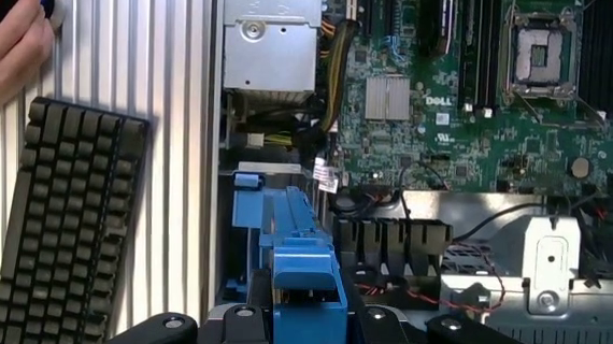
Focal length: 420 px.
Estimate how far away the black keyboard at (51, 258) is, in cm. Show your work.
Physical size ~ 12.1 cm
Opposite edges: (3, 250), (118, 271)
Size in the image = sqrt((118 - 3)**2 + (271 - 250)**2) = 117 px
Depth = focal length * physical size / size in the image = 420 * 12.1 / 117 = 43.4 cm
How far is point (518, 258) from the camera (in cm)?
36.7
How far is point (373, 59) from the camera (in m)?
0.43
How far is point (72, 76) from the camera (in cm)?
46.1
